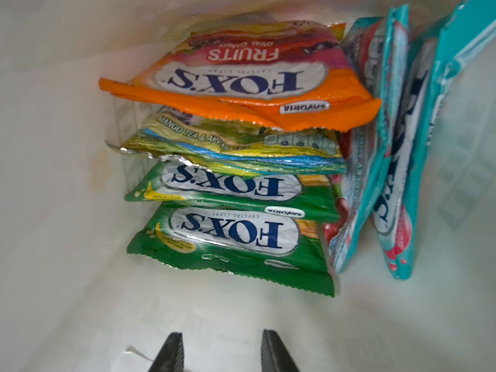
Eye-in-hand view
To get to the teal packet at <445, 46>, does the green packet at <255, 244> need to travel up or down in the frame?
Up
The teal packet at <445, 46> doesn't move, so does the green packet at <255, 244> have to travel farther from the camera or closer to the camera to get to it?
Closer
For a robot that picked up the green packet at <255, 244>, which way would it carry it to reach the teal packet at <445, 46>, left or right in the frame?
Right
